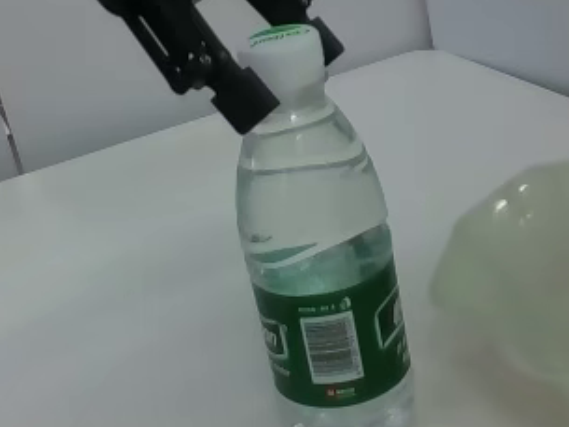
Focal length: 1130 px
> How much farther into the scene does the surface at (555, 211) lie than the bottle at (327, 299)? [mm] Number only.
112
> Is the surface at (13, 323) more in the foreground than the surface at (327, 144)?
no
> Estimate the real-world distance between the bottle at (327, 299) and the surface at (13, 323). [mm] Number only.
269
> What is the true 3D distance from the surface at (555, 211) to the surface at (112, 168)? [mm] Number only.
390
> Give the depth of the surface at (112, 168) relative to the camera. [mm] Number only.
842
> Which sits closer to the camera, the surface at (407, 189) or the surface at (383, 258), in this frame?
surface at (383, 258)
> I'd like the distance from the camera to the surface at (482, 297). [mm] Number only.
500
